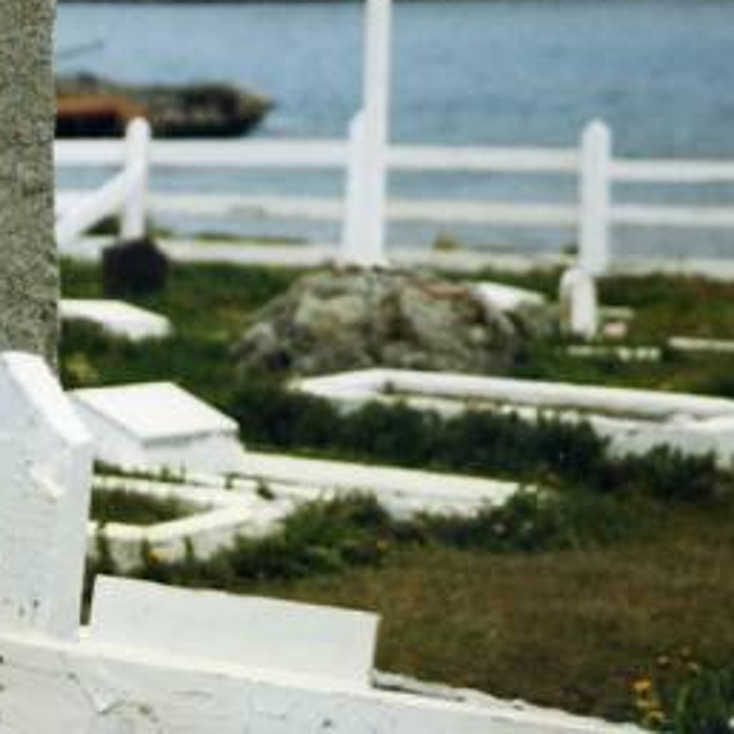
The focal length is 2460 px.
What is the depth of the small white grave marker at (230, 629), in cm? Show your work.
Edge pixels: (89, 610), (376, 651)
True size across the view ≈ 31.5 cm
Size in the image = √((376 - 89)² + (651 - 610)²) = 290 px
Distance from the camera = focal length · true size / size in the image = 2460 · 31.5 / 290 = 267.2 cm
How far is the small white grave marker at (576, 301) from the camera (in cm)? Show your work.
Edge pixels: (576, 264), (582, 337)
True size across the view ≈ 36.0 cm
Size in the image = √((582 - 576)² + (337 - 264)²) = 73 px
Distance from the camera = focal length · true size / size in the image = 2460 · 36.0 / 73 = 1213.2 cm
